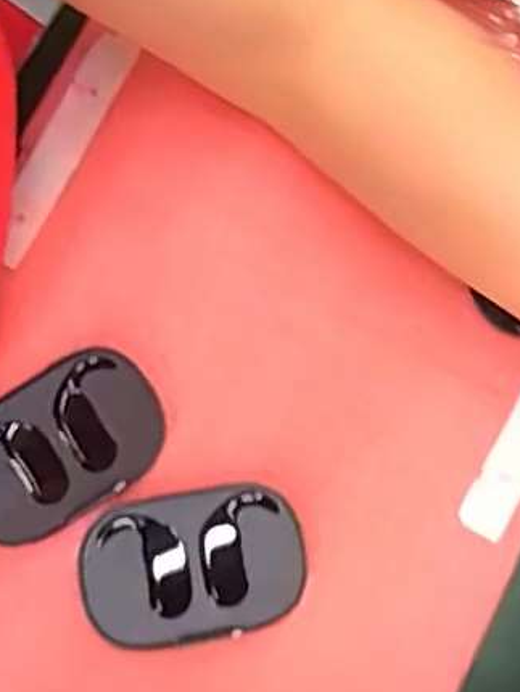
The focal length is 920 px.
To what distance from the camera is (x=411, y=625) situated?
376mm

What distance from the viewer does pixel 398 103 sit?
308 millimetres

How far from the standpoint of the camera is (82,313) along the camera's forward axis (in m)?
0.398

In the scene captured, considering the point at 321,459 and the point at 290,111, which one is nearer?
the point at 290,111

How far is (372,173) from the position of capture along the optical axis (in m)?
0.336

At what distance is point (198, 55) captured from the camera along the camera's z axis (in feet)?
1.105

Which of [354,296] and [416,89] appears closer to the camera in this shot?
[416,89]

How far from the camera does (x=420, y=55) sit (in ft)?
1.011

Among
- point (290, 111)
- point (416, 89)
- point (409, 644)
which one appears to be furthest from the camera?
point (409, 644)

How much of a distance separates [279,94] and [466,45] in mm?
69

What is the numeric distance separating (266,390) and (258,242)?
0.209ft

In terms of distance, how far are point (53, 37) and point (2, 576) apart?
228mm

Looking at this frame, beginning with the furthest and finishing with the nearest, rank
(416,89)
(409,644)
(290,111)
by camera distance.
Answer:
(409,644), (290,111), (416,89)

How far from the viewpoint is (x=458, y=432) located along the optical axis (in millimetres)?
384

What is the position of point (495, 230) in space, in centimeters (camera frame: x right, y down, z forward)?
(8.2, -4.0, 31.4)

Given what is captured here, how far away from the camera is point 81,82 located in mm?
410

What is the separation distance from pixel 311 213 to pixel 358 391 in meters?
0.079

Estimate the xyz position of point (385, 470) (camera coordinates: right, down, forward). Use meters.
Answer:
(0.053, 0.052, 0.383)

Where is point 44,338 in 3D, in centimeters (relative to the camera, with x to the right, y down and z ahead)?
(-9.0, -0.3, 39.6)

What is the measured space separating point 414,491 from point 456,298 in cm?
8.4

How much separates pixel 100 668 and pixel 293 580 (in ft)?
0.291

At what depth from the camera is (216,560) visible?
373mm

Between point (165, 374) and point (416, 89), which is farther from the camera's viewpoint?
point (165, 374)
